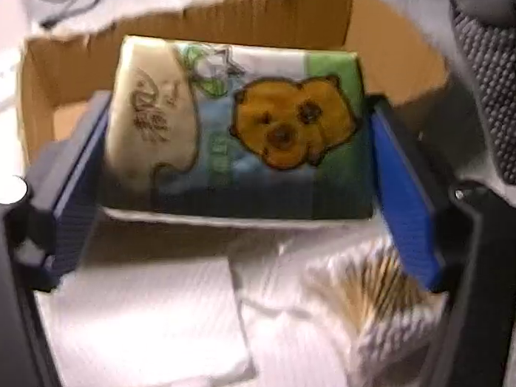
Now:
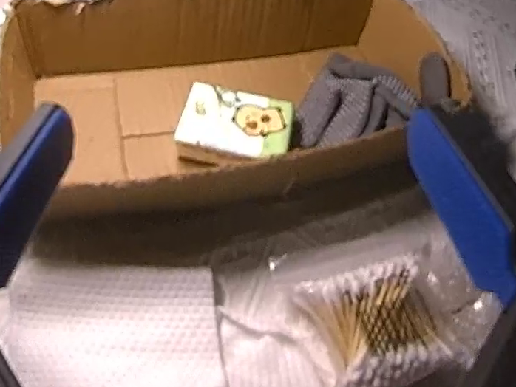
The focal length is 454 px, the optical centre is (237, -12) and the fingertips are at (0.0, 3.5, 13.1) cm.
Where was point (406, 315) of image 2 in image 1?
[409, 282]
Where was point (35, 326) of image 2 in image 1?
[74, 324]
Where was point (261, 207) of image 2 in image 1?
[268, 200]
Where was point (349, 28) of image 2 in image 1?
[334, 31]
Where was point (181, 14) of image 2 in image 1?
[177, 36]
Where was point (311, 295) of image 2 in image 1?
[319, 272]
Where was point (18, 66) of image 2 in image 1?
[36, 98]
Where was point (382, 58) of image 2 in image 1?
[369, 54]
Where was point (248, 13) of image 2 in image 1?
[237, 28]
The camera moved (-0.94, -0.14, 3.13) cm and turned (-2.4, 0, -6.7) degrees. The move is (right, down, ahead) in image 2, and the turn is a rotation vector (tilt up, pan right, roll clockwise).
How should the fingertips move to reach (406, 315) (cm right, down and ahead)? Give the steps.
Same point in image 1: (409, 282)
Lens distortion: too large to triangulate
Depth: about 16.4 cm
Right of the camera: about 8.1 cm
Down from the camera: about 15.7 cm
From the fingertips = (right, down, depth) - fingertips = (8.1, 15.7, 16.4) - (0.0, 3.5, 13.1) = (8.1, 12.2, 3.3) cm
Between the fingers? no
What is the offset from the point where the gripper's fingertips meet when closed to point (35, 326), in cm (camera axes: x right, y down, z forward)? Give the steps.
Same point in image 1: (74, 324)
Lens distortion: too large to triangulate
Depth: about 16.0 cm
Right of the camera: about -10.0 cm
Down from the camera: about 16.7 cm
From the fingertips = (right, down, depth) - fingertips = (-10.0, 16.7, 16.0) - (0.0, 3.5, 13.1) = (-10.0, 13.2, 2.9) cm
Between the fingers? no
